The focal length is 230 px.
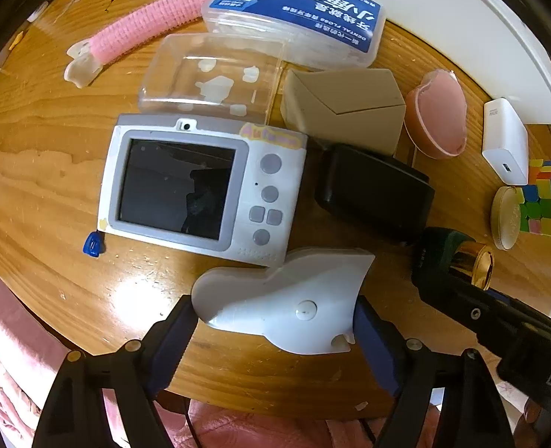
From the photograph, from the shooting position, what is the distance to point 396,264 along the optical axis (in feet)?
0.401

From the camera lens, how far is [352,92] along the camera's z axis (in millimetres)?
87

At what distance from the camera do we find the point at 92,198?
0.101 metres

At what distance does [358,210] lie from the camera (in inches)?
3.67

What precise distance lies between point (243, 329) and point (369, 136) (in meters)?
0.107

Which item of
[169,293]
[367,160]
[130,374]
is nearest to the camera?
[130,374]

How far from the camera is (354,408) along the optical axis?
5.33 inches

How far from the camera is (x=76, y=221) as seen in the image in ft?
0.330

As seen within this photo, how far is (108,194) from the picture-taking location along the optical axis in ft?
0.280

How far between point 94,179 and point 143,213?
0.173ft

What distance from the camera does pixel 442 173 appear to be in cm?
11.7

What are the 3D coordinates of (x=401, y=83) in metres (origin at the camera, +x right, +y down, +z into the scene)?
(0.079, -0.089, 0.107)

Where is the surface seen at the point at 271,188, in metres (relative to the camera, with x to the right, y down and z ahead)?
(-0.002, -0.014, 0.090)

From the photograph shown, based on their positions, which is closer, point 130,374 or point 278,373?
point 130,374

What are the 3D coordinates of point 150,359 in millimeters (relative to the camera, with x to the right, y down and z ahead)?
(-42, 45, 59)

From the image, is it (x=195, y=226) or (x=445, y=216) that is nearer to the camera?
(x=195, y=226)

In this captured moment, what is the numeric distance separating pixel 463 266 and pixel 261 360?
13.9cm

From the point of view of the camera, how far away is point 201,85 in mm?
96

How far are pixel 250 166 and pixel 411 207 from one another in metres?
0.076

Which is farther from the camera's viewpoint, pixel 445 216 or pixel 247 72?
pixel 445 216

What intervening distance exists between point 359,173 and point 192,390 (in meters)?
0.172

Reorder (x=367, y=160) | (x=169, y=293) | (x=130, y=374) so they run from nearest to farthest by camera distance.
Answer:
(x=130, y=374)
(x=367, y=160)
(x=169, y=293)

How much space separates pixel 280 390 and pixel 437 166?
0.182 metres
